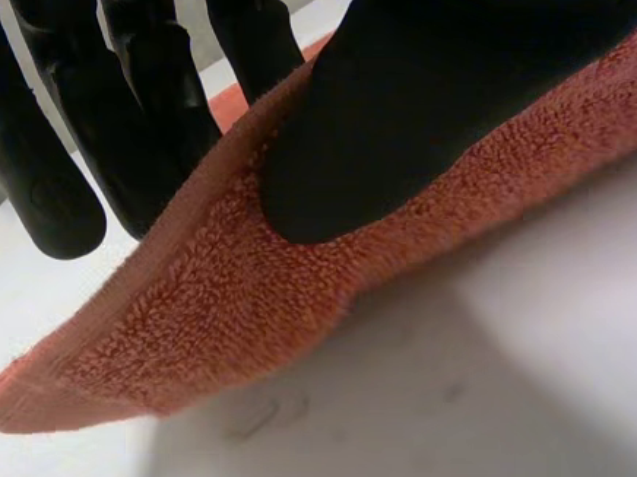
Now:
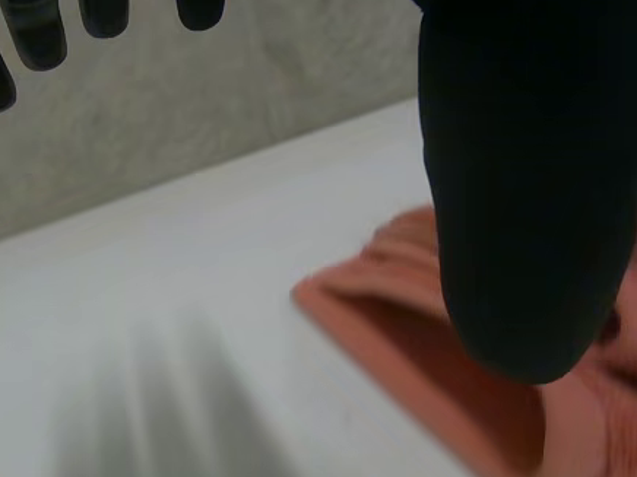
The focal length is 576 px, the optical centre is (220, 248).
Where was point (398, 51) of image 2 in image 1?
out of view
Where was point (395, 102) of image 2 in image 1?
out of view
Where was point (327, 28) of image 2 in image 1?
out of view
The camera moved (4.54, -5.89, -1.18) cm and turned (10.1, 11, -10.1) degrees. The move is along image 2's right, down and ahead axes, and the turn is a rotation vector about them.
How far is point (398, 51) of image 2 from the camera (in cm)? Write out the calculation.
In image 1: out of view, so can't triangulate
Depth by eye ≈ 72.9 cm
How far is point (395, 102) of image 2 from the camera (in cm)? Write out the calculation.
In image 1: out of view, so can't triangulate
Depth by eye ≈ 74.9 cm
